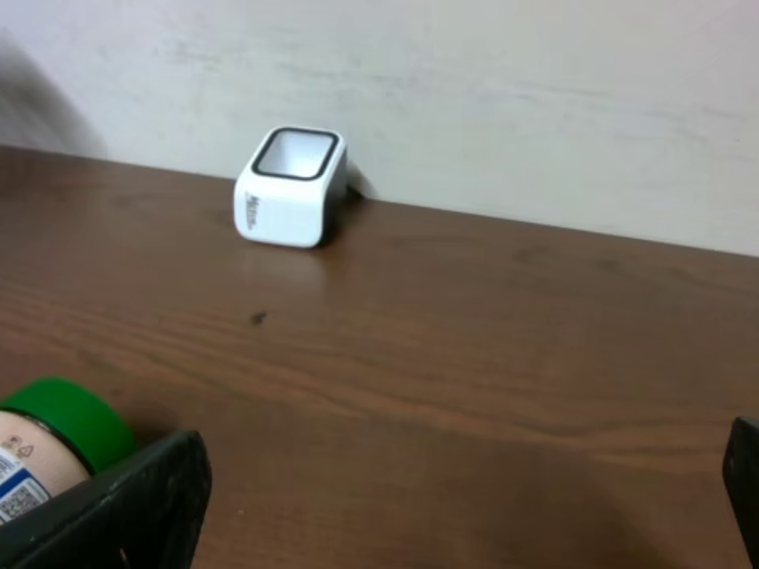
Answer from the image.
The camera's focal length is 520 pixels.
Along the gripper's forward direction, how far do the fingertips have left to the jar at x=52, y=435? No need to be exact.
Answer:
about 10 centimetres
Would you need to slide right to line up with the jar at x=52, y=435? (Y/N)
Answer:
N
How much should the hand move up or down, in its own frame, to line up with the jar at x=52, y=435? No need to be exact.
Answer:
down: 8 centimetres
